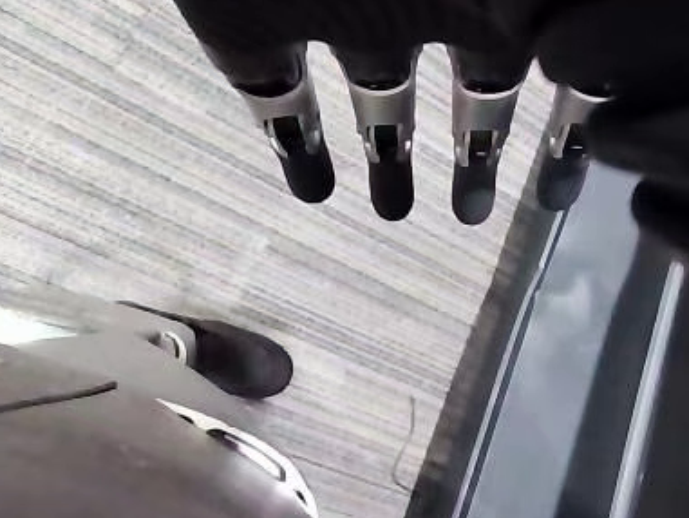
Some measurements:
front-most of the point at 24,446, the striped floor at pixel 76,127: The point at 24,446
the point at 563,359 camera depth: 53 cm
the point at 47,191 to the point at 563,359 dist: 52 cm
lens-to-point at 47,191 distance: 59 cm
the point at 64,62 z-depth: 62 cm
